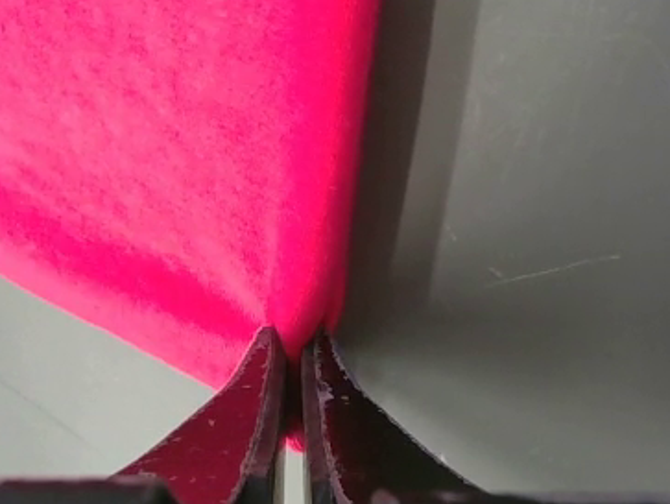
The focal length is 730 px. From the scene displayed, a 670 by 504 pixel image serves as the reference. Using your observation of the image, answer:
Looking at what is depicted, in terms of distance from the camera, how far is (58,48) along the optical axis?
0.154 m

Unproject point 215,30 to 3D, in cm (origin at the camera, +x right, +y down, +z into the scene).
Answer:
(-2.1, -3.9, 12.7)

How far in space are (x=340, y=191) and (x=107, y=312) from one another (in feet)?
0.264

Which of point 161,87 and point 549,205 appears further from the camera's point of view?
point 161,87

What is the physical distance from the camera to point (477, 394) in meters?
0.132

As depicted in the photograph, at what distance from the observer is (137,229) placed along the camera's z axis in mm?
158

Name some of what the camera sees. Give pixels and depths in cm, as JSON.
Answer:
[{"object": "red cloth", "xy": [93, 72], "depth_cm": 15.0}]

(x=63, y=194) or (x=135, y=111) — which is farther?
(x=63, y=194)

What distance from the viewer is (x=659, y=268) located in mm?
105

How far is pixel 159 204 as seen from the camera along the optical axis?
15.1 cm

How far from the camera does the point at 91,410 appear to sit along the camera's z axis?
225mm

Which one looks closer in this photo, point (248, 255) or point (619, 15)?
point (619, 15)

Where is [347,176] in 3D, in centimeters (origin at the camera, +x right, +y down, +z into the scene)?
(0.2, -1.3, 12.5)

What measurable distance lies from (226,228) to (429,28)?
0.055m

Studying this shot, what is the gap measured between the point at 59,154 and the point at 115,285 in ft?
0.108

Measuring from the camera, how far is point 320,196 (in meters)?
0.125

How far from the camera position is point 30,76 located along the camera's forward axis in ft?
0.533

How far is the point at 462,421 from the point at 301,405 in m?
0.047
